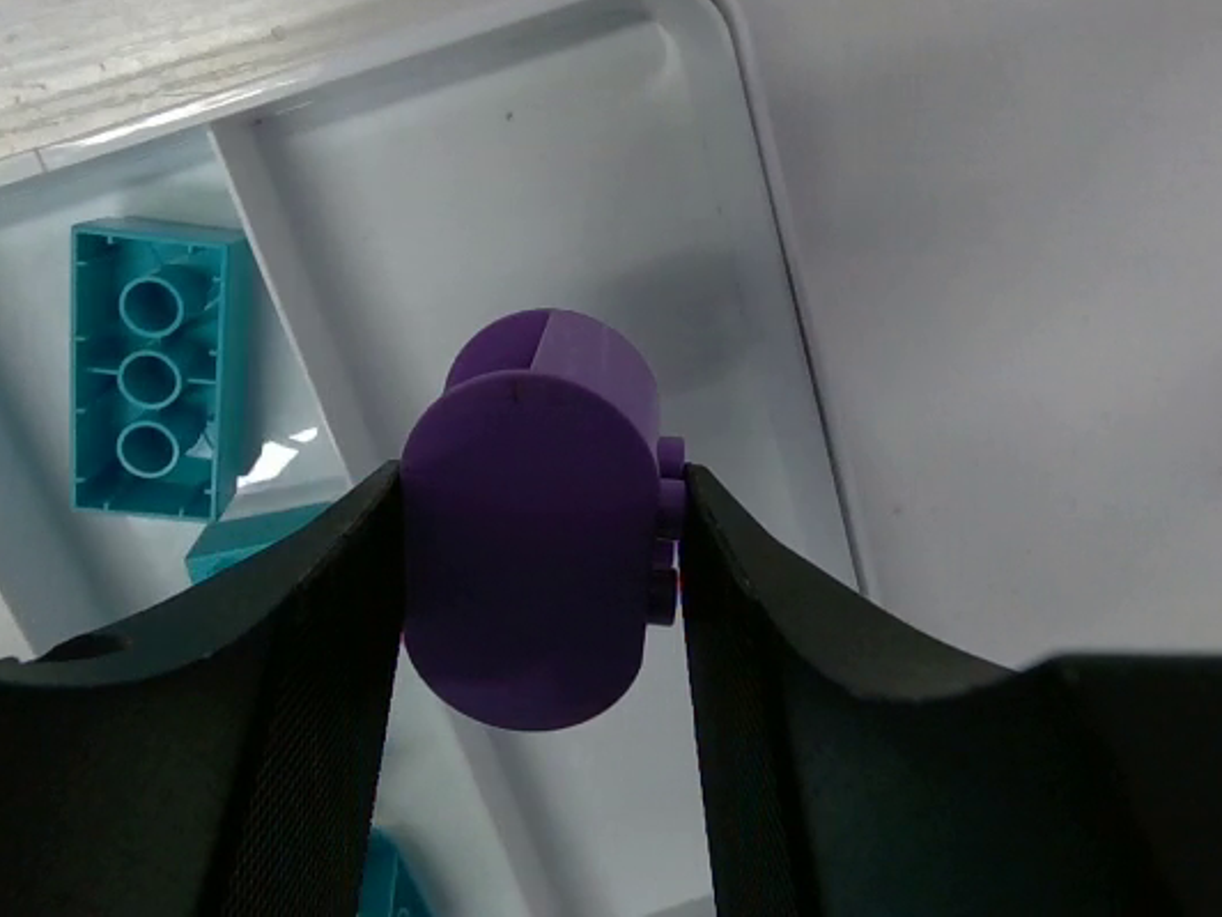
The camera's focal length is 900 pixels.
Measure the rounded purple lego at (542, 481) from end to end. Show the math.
Real size ≈ 6.6 cm
Edges: (540, 309), (546, 729)
Size in pixels = √((546 - 540)² + (729 - 309)²) = 420 px
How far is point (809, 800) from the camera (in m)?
0.062
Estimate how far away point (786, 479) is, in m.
0.237
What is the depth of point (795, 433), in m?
0.230
